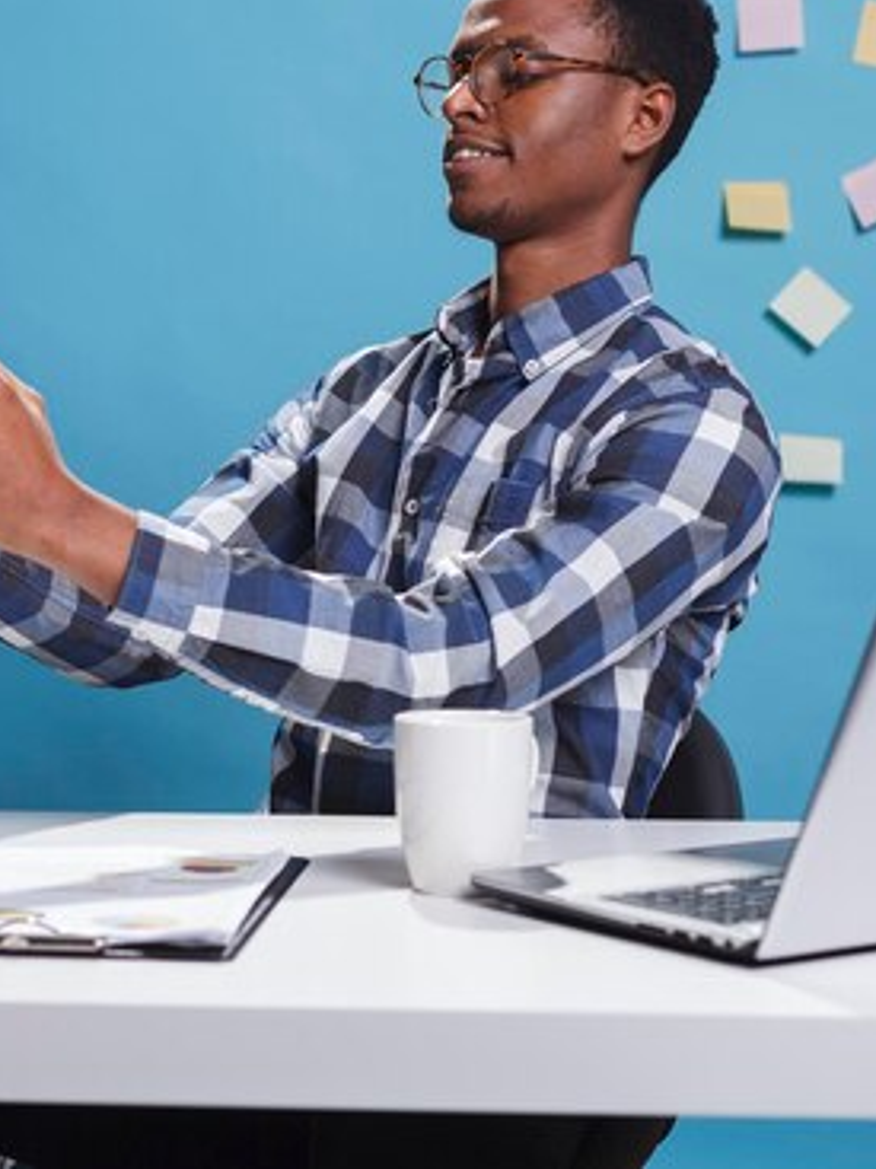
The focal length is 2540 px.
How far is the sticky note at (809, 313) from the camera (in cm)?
286.1
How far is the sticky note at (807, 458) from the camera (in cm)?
286.3
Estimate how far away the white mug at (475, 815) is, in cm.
138.5
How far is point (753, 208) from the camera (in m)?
2.859
